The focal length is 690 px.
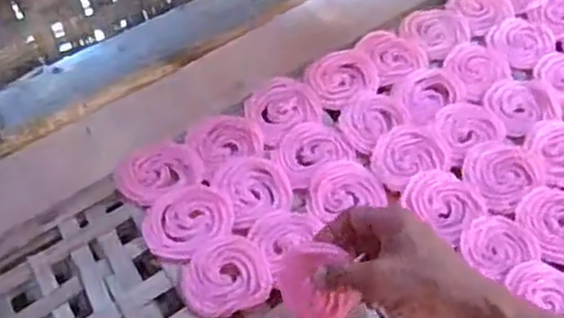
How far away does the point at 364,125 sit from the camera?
686 mm

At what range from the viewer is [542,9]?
0.774 meters

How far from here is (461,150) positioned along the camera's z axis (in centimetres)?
66.1

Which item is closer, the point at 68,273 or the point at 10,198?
the point at 68,273

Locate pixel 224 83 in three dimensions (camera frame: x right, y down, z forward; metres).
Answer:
(-0.066, -0.088, 0.808)

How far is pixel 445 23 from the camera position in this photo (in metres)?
0.765

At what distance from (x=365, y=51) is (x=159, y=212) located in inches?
11.03

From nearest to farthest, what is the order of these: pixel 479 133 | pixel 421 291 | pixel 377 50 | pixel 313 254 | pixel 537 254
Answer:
pixel 421 291
pixel 313 254
pixel 537 254
pixel 479 133
pixel 377 50

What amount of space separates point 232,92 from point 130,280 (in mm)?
282

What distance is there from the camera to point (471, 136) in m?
0.672

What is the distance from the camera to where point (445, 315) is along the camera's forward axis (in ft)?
1.460

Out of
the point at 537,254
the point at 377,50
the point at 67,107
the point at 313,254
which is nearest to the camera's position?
the point at 313,254

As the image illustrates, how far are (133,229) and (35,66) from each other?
15.25 inches

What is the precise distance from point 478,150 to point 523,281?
14.2 cm

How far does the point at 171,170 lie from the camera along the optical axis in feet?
2.162

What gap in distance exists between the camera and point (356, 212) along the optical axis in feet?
1.666

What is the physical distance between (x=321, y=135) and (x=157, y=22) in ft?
1.267

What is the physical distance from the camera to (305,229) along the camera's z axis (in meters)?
0.610

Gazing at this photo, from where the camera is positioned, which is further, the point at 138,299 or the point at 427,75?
the point at 427,75

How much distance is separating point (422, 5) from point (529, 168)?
24.9 cm

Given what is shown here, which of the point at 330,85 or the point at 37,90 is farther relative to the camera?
the point at 37,90

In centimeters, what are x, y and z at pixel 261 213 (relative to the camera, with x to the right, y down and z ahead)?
(-1.8, 4.9, 62.6)

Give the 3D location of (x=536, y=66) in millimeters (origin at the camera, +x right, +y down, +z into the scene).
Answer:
(271, -99, 727)
